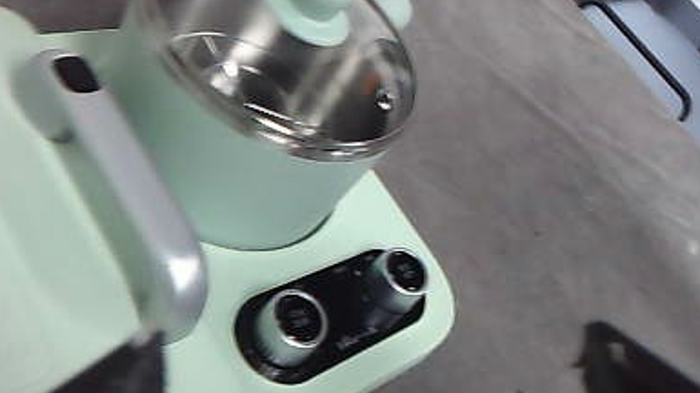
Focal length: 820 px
[INFO] lateral move to align with the silver handle near (59,90): left: 13.5 cm
[INFO] TCP lateral offset to the knob near (293,321): left: 4.0 cm
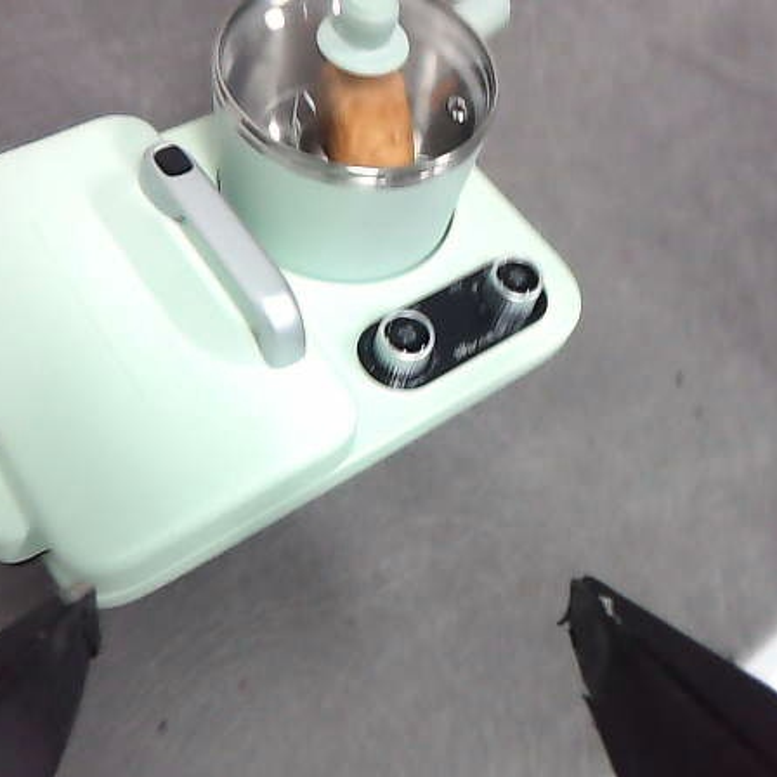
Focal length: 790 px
[INFO] lateral move to align with the silver handle near (179,189): left: 8.0 cm
[INFO] TCP lateral offset to the knob near (512,285): right: 10.5 cm
